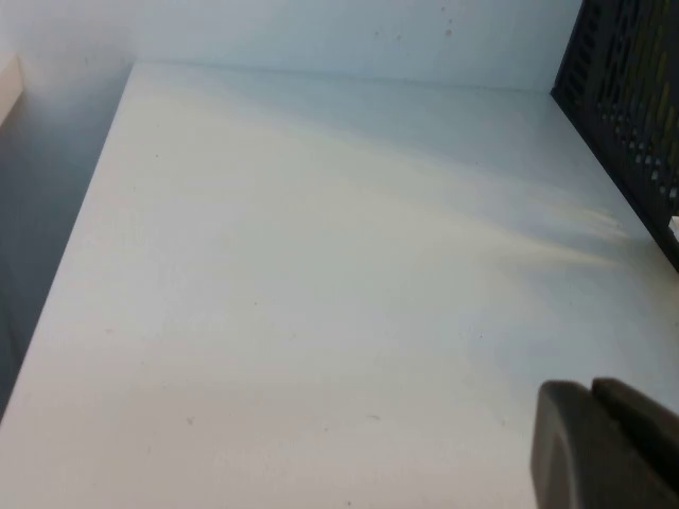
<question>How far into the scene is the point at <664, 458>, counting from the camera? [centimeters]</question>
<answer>8.6 cm</answer>
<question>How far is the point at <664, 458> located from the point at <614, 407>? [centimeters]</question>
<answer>1.3 cm</answer>
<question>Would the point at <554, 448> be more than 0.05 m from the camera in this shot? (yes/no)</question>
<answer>yes</answer>
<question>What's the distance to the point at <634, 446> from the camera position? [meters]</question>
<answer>0.088 m</answer>
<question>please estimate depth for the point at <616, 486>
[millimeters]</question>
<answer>78 mm</answer>
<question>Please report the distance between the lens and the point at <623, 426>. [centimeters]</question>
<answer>9.3 cm</answer>
